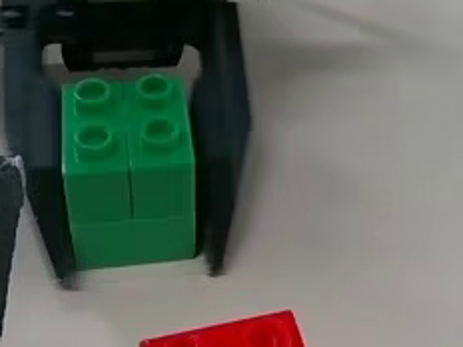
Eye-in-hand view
Tell me how wide the green cube @ [138, 148] is. [meters] Answer in JSON.
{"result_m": 0.03}

Please tell me how long the green cube @ [138, 148] is. [meters] Answer in JSON.
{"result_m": 0.05}

what depth is the green cube @ [138, 148] at
[meters] Answer in JSON.
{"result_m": 0.18}

